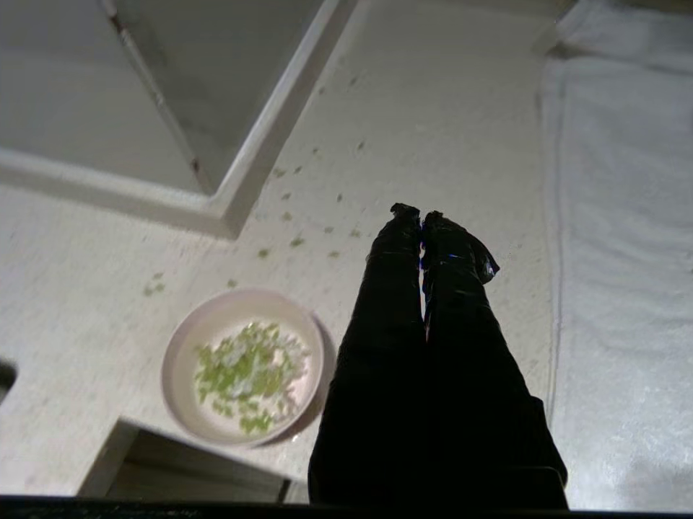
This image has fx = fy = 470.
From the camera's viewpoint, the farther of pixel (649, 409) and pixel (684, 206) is pixel (684, 206).
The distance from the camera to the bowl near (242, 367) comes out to 15.5 inches.
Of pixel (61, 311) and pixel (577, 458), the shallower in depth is pixel (577, 458).
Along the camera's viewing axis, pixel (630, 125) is 18.5 inches out.
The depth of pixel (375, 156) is 19.2 inches.
